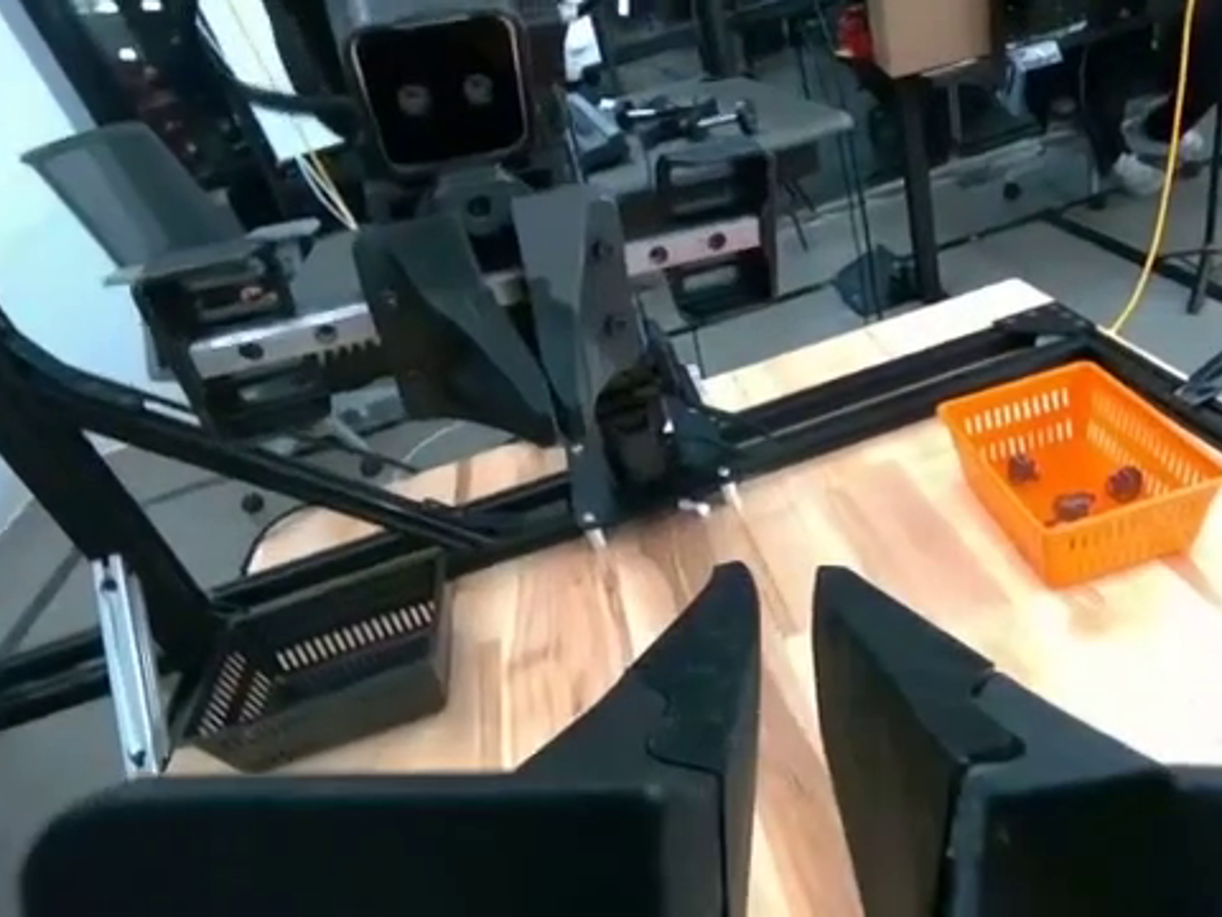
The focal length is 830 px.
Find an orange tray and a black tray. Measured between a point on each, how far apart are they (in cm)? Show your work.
Orange tray: at (1065, 419), depth ≈ 57.6 cm
Black tray: at (334, 650), depth ≈ 58.5 cm
Difference in the image plane ≈ 54.2 cm
Depth difference = 58.5 − 57.6 = 0.9 cm
Straight-line distance = √(difference in the image plane² + depth difference²) = √(54.2² + 0.9²) = 54.2 cm
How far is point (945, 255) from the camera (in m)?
3.02
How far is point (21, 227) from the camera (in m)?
2.65
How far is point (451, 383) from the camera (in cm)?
23.3
